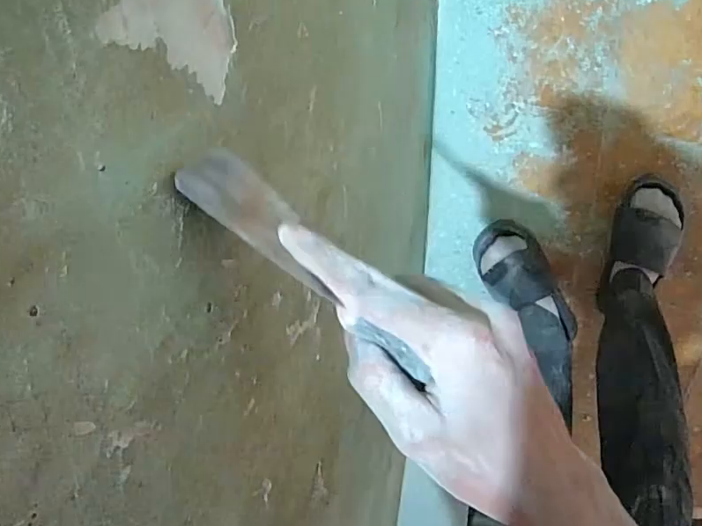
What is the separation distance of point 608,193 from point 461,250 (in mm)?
279

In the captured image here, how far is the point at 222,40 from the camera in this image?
228 mm

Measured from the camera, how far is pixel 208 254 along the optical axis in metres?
0.248

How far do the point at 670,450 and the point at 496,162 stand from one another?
20.53 inches

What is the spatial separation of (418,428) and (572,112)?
2.359ft

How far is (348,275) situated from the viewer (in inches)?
8.62

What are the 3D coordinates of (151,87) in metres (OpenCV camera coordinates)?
(-0.073, -0.068, 0.185)

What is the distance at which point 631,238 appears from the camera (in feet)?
2.709

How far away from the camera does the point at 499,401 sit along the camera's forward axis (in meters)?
0.205

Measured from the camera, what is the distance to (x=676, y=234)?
2.580ft

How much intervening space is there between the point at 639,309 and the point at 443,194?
0.377 m

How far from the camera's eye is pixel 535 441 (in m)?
0.210

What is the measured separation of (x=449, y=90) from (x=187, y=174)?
693mm

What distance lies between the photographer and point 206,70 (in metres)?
0.220

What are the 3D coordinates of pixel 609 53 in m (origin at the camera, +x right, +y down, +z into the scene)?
(0.388, -0.329, 0.710)

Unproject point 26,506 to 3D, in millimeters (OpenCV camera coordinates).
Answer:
(-107, 76, 141)

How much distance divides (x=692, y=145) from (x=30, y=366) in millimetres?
899

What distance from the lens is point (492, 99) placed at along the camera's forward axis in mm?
808
